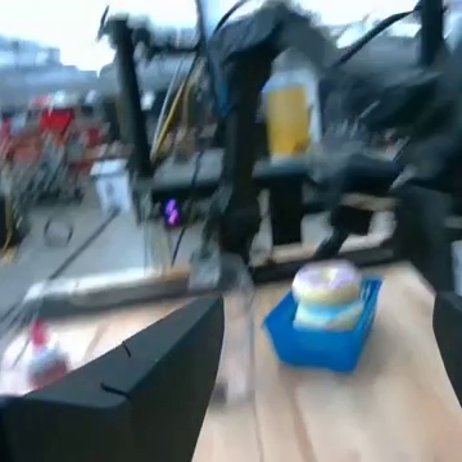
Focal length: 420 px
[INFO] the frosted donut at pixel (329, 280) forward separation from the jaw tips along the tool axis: 35 centimetres
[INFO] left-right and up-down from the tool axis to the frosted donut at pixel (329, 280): right by 3 centimetres / down by 16 centimetres
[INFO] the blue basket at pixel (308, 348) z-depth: 47 centimetres
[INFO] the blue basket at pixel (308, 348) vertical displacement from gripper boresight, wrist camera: down by 22 centimetres
